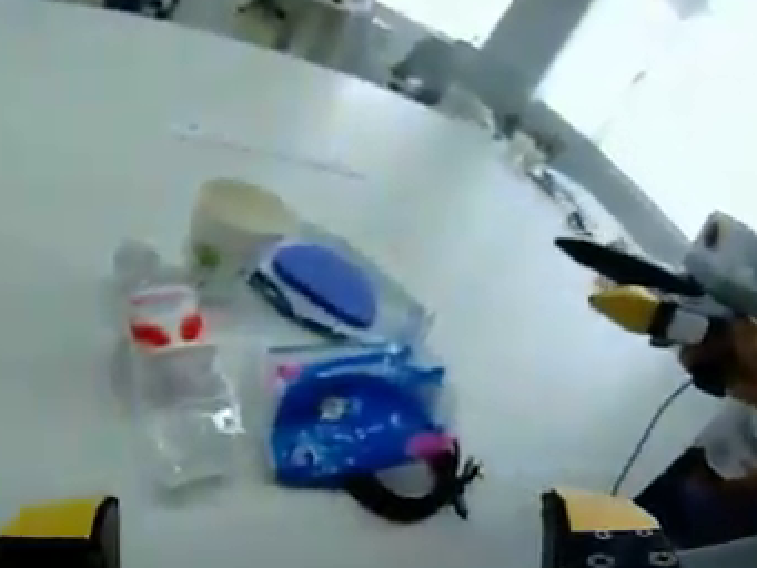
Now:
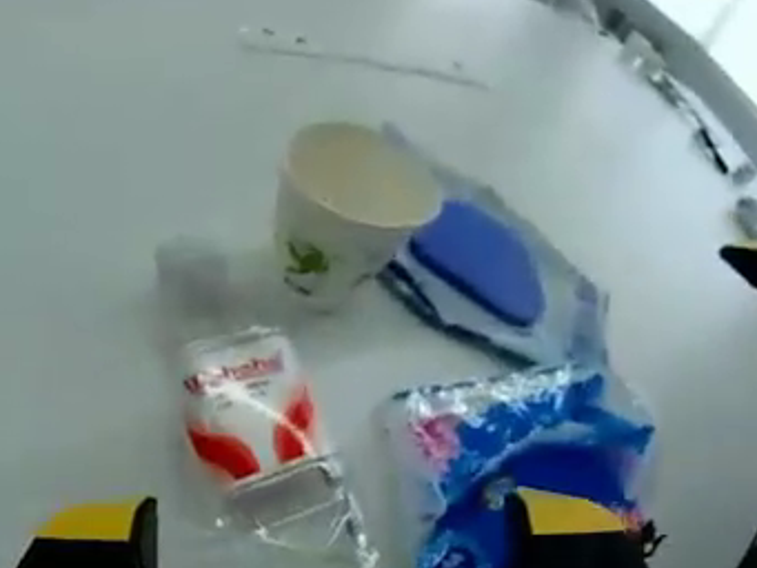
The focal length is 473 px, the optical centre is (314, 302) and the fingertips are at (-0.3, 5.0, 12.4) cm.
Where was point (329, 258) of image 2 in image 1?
[220, 255]
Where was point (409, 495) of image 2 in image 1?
[270, 407]
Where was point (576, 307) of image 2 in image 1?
[405, 321]
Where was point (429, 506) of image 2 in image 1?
[287, 422]
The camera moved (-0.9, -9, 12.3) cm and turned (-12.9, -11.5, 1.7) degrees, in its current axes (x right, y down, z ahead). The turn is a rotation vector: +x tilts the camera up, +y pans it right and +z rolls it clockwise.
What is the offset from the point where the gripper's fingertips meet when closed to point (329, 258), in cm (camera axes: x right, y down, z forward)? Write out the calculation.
Same point in image 1: (220, 255)
Lens distortion: small
Without the rotation = (220, 255) rotated by (12.9, 11.5, -1.7) degrees = (311, 146)
Parallax in y = 146 - 258 = -112 px
Pixels from centre = 146 - 302 = -156 px
Depth = (focal length * move down - pixels from centre * move ahead) / parallax = (473 * (-9) - (-156) * 12.3) / (-112) = (-4257 - (-1918.8)) / (-112) = -2338.2 / (-112) = 20.9 cm
Right of the camera = (x - centre x) * depth / focal length = (329 - 314) * 20.9 / 473 = 0.7 cm
Down from the camera = (y - centre y) * depth / focal length = (258 - 302) * 20.9 / 473 = -1.9 cm
Offset = (right, down, depth) - fingertips = (0.7, -1.9, 20.9) - (-0.3, 5.0, 12.4) = (1.0, -6.9, 8.5) cm
If I closed now, would that point be between the fingertips? no
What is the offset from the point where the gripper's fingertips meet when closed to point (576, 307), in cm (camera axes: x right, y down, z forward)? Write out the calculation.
Same point in image 1: (405, 321)
Lens distortion: significant, but it mostly cancels in the depth
Without the rotation = (405, 321) rotated by (12.9, 11.5, -1.7) degrees = (511, 206)
Parallax in y = 206 - 307 = -101 px
Pixels from centre = 206 - 302 = -96 px
Depth = (focal length * move down - pixels from centre * move ahead) / parallax = (473 * (-9) - (-96) * 12.3) / (-101) = (-4257 - (-1180.8)) / (-101) = -3076.2 / (-101) = 30.5 cm
Right of the camera ~ 18.9 cm
Down from the camera ~ 0.3 cm
Offset = (right, down, depth) - fingertips = (18.9, 0.3, 30.5) - (-0.3, 5.0, 12.4) = (19.2, -4.7, 18.1) cm
If I closed now, would that point be between the fingertips? no
